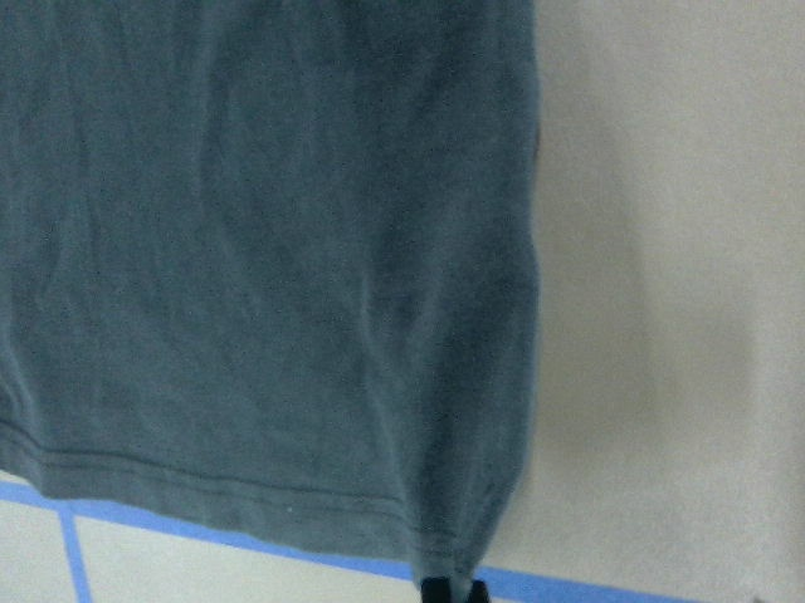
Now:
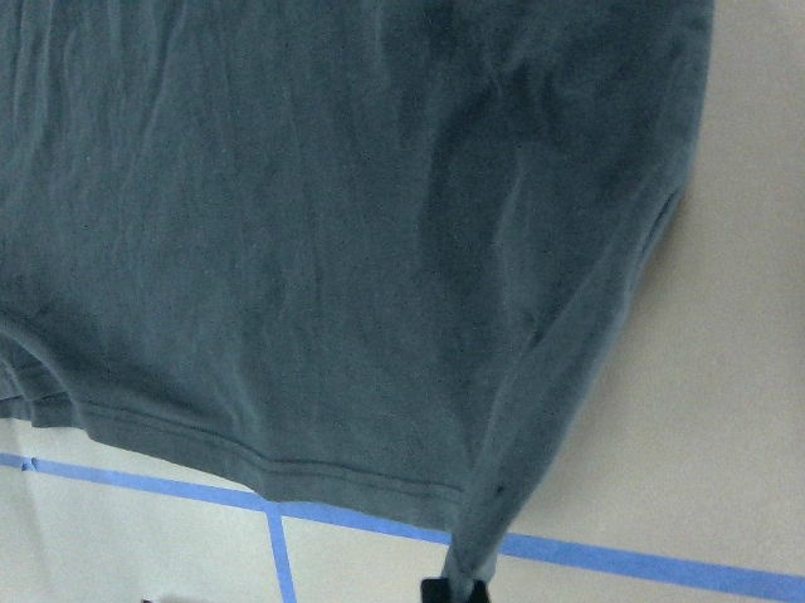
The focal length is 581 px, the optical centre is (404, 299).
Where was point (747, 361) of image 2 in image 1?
[555, 337]
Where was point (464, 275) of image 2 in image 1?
[253, 230]
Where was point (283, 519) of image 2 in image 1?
[76, 519]
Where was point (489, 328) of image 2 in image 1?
[281, 295]
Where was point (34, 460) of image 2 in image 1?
out of view
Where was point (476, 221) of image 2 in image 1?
[263, 164]
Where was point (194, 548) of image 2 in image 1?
out of view
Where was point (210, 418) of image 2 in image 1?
out of view
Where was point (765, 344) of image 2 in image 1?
[573, 318]
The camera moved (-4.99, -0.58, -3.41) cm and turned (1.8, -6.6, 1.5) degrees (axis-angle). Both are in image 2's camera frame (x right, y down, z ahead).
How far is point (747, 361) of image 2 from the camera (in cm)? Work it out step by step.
Same point in image 1: (555, 337)
Lens distortion: small
Corrected for the turn = (555, 337) rotated by (-1.8, 6.6, -1.5) degrees = (631, 352)
Disparity in x = 631 - 747 = -116 px
Pixels from centre = 631 - 404 = 227 px
Depth = (focal length * move right - pixels from centre * move ahead) / disparity = (581 * (-4.99) - 227 * (-3.41)) / (-116) = (-2899.19 - (-774.07)) / (-116) = -2125.12 / (-116) = 18.3 cm
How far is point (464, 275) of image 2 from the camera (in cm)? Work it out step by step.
Same point in image 1: (253, 230)
Lens distortion: small
Corrected for the turn = (253, 230) rotated by (-1.8, 6.6, -1.5) degrees = (322, 253)
Disparity in x = 322 - 464 = -142 px
Pixels from centre = 322 - 404 = -82 px
Depth = (focal length * move right - pixels from centre * move ahead) / disparity = (581 * (-4.99) - (-82) * (-3.41)) / (-142) = (-2899.19 - 279.62) / (-142) = -3178.81 / (-142) = 22.4 cm
